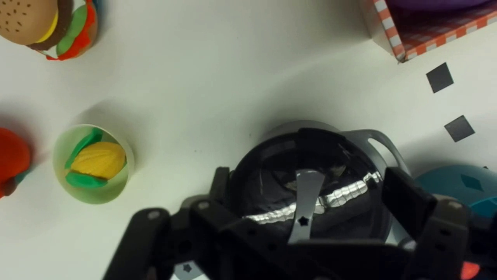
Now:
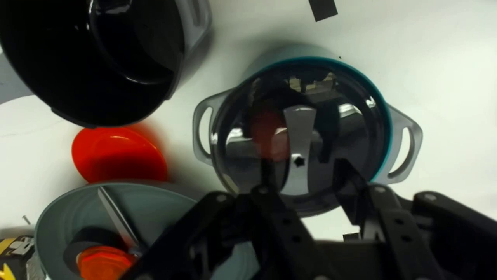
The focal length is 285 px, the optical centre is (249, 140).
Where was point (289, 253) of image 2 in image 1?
on the gripper
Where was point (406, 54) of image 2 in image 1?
out of view
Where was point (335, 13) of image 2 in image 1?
[473, 132]
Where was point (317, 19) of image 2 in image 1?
[455, 140]
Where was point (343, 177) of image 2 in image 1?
on the gripper
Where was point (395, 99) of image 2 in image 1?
out of view
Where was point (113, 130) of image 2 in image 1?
hidden
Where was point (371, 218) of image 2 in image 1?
on the gripper
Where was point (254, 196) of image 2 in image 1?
on the gripper
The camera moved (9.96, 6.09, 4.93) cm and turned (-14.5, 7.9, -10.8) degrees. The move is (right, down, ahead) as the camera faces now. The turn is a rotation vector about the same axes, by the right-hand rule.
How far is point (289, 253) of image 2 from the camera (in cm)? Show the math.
In image 1: it moves with the camera, so can't triangulate
Depth by eye: about 8.2 cm
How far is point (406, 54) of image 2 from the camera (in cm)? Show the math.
In image 1: out of view, so can't triangulate
Depth by eye: about 23.1 cm
